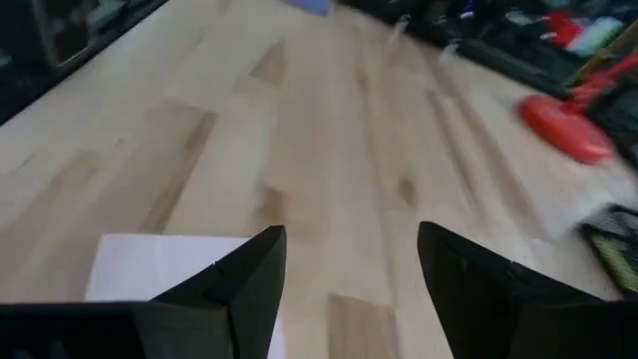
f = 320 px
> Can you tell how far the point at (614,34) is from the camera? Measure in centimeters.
Close to 206.3 centimeters.
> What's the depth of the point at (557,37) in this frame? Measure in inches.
I'd say 81.8 inches.
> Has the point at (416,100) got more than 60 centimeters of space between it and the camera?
No.
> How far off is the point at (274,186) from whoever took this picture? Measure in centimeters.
I'd say 20.6 centimeters.
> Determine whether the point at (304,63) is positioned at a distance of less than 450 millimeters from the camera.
Yes.
